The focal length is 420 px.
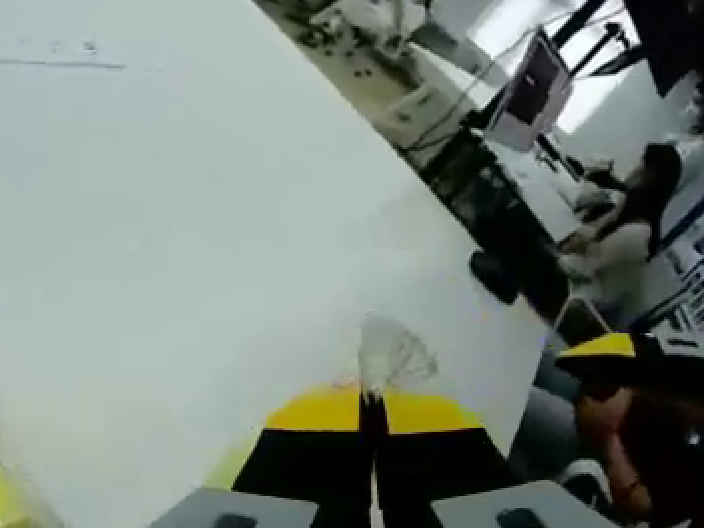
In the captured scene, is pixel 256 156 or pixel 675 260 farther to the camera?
pixel 675 260

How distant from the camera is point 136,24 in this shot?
445 mm

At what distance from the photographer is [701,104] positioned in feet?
9.588

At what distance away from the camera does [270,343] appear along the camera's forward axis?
0.310 m

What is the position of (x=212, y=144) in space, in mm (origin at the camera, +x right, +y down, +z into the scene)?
(-146, -120, 409)

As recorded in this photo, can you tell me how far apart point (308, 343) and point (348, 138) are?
1.292 feet

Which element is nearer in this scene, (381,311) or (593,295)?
(381,311)

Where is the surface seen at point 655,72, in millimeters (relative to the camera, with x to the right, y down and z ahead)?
(701, -408, 711)

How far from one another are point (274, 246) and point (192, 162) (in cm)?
11.2

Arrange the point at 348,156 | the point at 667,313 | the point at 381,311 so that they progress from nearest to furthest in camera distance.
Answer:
1. the point at 381,311
2. the point at 348,156
3. the point at 667,313

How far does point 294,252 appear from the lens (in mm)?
392

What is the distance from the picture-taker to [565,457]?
2.654ft

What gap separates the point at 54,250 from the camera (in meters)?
0.230

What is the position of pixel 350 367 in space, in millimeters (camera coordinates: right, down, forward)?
(-2, 86, 344)

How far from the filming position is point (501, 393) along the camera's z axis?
17.74 inches

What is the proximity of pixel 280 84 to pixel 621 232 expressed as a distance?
1430 mm

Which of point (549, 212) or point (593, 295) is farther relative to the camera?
point (593, 295)

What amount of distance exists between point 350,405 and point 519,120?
848 millimetres

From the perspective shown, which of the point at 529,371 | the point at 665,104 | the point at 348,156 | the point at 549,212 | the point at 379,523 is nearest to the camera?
the point at 379,523

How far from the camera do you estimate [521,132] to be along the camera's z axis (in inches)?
33.21

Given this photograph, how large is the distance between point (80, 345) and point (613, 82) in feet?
15.530

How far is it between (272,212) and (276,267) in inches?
2.74

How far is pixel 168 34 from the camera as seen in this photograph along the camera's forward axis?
0.482 meters
